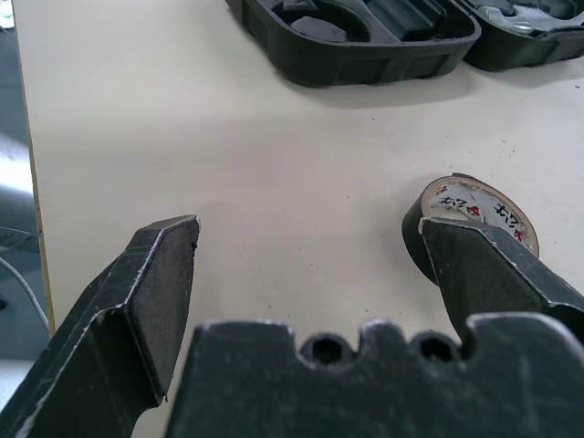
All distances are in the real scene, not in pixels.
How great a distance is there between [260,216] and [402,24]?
177mm

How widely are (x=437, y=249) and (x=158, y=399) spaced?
0.075 m

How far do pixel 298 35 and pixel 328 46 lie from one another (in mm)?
15

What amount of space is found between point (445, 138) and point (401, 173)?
42 mm

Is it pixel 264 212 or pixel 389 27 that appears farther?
pixel 389 27

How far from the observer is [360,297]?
127 mm

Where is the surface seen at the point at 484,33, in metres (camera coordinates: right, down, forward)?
(0.126, -0.118, 0.232)

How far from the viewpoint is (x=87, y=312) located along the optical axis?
2.24 inches

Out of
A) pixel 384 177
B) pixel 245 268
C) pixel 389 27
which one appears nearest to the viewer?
pixel 245 268

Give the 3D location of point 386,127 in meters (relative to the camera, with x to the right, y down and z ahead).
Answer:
(0.050, -0.046, 0.185)

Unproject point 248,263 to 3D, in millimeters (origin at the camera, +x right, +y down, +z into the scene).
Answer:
(-14, 16, 126)

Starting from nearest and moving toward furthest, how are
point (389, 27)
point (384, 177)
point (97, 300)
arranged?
point (97, 300)
point (384, 177)
point (389, 27)

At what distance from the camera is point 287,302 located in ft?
0.396

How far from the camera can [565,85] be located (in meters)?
0.259

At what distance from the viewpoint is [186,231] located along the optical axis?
3.65 inches

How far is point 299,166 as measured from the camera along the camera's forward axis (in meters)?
0.159

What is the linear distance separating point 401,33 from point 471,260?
199 millimetres

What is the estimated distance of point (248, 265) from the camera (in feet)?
0.411

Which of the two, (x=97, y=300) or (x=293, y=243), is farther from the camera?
(x=293, y=243)

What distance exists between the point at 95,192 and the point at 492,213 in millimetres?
163

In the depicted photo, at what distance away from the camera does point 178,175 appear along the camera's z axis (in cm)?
14.2

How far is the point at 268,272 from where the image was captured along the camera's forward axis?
0.412 ft

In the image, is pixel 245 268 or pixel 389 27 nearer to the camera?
pixel 245 268
